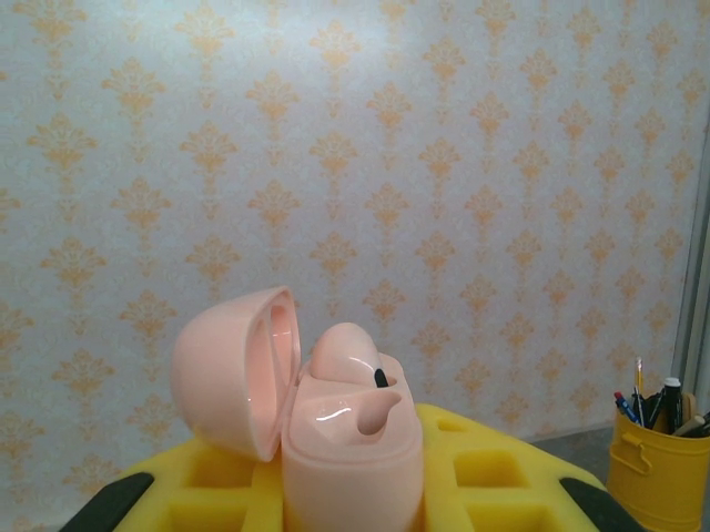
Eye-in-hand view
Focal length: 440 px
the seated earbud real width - 1.3 centimetres
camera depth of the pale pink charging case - 5.7 centimetres
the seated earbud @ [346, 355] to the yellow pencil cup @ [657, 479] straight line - 54.4 centimetres
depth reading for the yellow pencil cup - 46.1 centimetres
